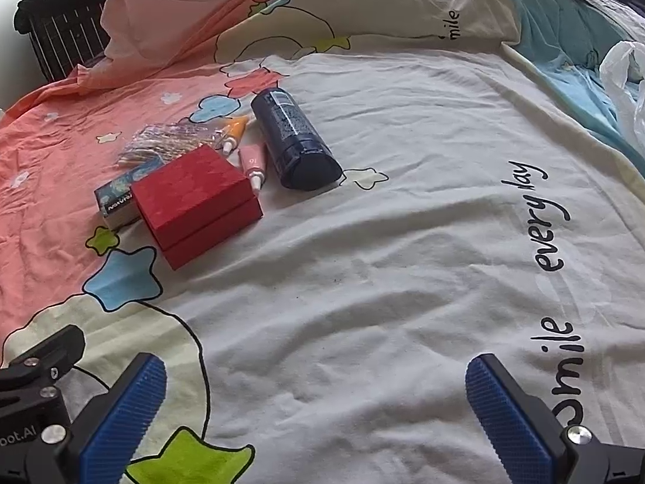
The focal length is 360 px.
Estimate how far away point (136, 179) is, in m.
0.254
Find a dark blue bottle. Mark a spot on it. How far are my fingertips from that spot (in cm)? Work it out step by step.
Where the fingertips would meet: pixel (317, 355), depth ≈ 12.9 cm
Dark blue bottle: pixel (302, 160), depth ≈ 23.3 cm
Ahead = object depth - fingertip depth = 23.3 - 12.9 = 10.4 cm
Right of the fingertips ≈ -0.9 cm
Down from the fingertips ≈ -10.0 cm
Straight-line distance = √(ahead² + right² + down²) = √(10.4² + (-0.9)² + (-10.0)²) = 14.5 cm
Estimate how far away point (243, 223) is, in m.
0.229
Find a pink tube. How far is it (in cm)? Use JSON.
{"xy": [250, 152], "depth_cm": 27.9}
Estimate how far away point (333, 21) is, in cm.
44.0
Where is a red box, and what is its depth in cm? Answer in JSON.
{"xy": [195, 200], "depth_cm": 20.4}
